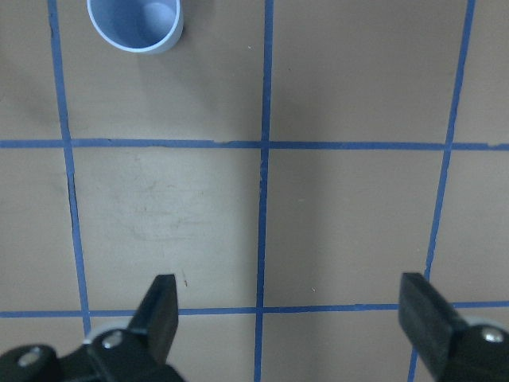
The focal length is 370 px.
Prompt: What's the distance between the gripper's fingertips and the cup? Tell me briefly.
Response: It's 0.369 metres.

